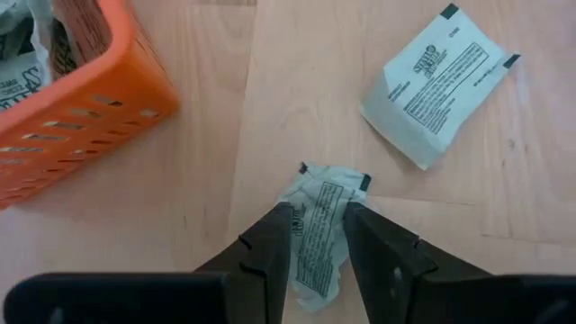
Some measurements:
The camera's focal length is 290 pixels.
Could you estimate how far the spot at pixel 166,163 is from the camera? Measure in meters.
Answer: About 0.113m from the camera.
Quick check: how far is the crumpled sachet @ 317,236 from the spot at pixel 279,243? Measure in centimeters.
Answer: I get 3.1cm.
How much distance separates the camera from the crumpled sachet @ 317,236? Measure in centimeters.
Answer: The camera is 10.2cm from the crumpled sachet @ 317,236.
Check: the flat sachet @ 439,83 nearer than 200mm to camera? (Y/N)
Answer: Y.
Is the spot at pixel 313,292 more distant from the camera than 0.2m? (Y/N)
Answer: N.
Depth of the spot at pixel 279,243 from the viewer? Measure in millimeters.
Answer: Roughly 74mm.
